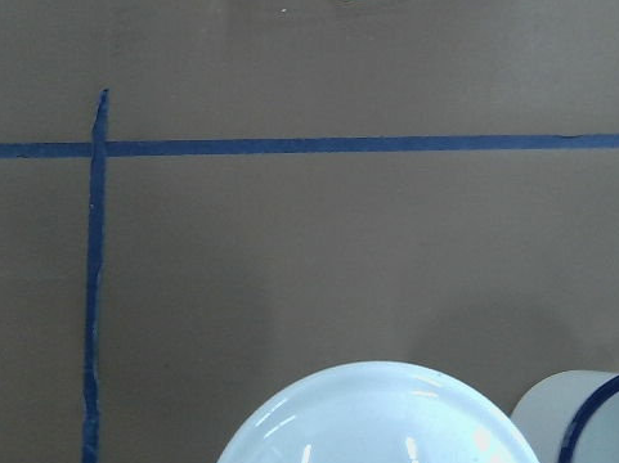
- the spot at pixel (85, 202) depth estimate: 373 mm
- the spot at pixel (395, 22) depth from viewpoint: 395 mm
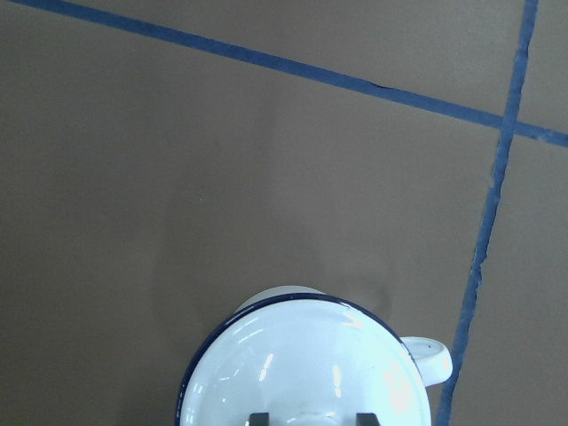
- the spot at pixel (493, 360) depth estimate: 282 mm
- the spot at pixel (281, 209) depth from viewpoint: 284 mm
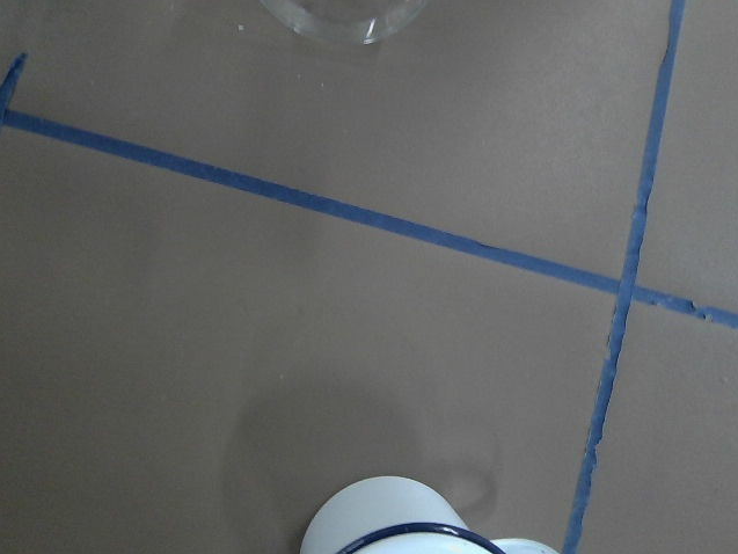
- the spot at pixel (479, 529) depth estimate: 323 mm
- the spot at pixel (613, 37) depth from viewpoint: 358 mm
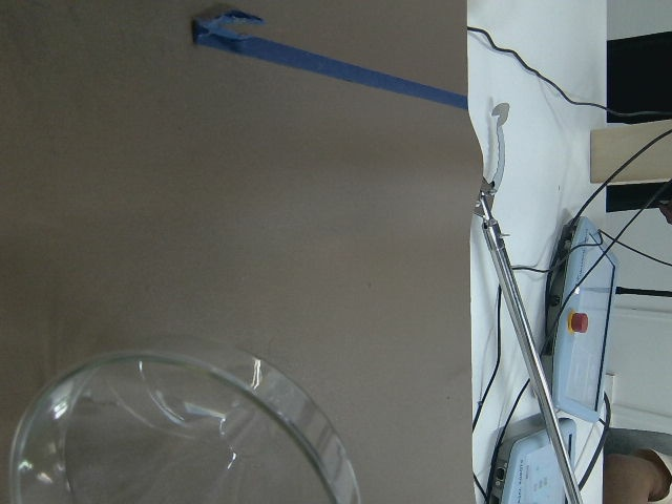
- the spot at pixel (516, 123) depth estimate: 611 mm
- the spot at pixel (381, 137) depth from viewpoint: 294 mm
